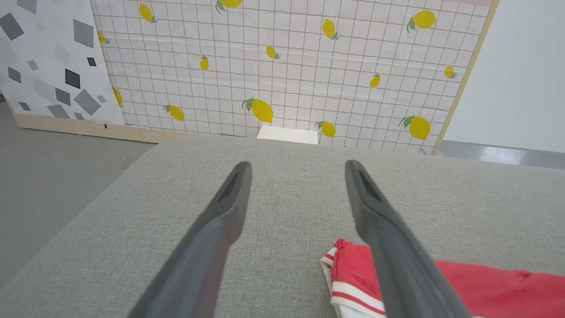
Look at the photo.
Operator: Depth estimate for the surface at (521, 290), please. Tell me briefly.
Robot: The estimated depth of the surface at (521, 290) from the camera is 20.2 centimeters.
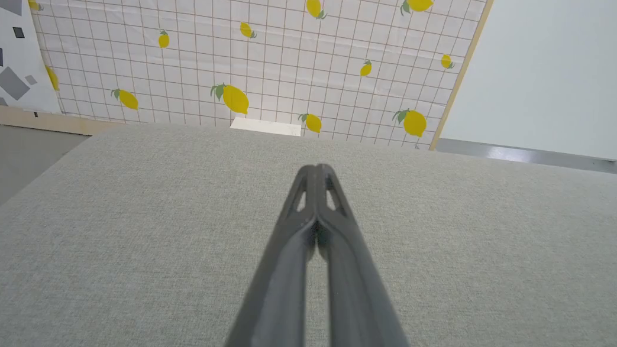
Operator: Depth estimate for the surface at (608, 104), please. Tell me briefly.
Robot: The estimated depth of the surface at (608, 104) from the camera is 108.9 centimeters.
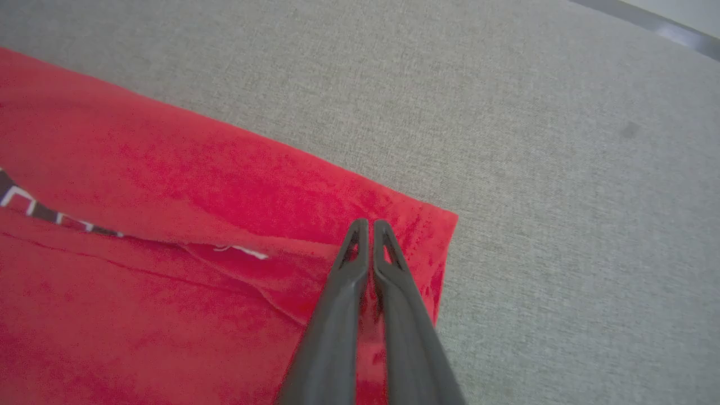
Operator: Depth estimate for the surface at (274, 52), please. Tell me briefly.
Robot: The estimated depth of the surface at (274, 52) from the camera is 16.7 centimeters.
